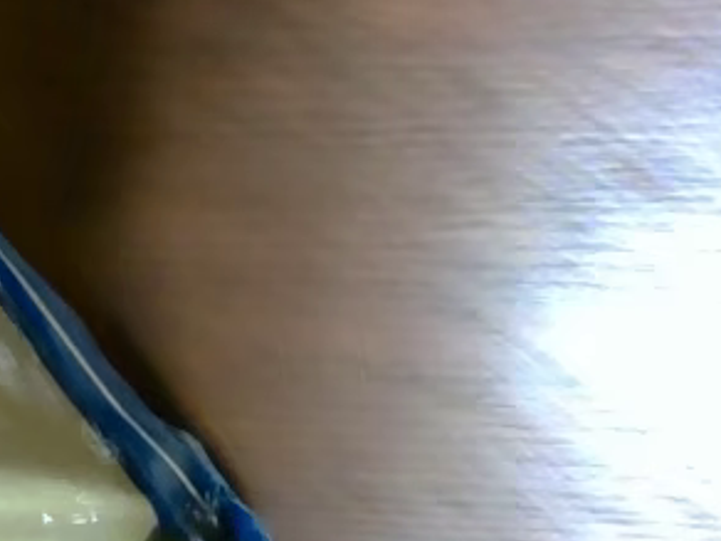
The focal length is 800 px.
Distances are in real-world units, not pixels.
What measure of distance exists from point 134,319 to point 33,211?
1.5cm

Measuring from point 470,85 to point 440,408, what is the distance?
0.113 feet

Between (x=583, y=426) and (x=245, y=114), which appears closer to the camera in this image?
(x=245, y=114)

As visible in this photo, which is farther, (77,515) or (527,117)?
(77,515)

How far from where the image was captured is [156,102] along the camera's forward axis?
0.06 m

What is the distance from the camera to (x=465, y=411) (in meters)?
0.08

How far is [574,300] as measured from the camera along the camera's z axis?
76mm

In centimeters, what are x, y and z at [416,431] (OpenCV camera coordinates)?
(0.5, 1.7, 8.6)

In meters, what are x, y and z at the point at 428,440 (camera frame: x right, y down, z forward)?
(0.007, 0.018, 0.087)

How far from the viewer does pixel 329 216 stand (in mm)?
69

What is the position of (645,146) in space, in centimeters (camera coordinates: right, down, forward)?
(2.1, -1.0, 6.8)

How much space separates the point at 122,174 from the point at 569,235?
0.125 feet

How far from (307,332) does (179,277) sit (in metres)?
0.01

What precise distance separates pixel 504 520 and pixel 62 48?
0.07 metres

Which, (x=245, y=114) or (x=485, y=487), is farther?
(x=485, y=487)

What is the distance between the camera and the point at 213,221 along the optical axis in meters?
0.07

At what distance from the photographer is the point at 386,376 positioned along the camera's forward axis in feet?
0.27

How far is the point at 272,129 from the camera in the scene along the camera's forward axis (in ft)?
0.21

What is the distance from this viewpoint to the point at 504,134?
0.216 feet

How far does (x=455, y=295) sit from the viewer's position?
0.247ft
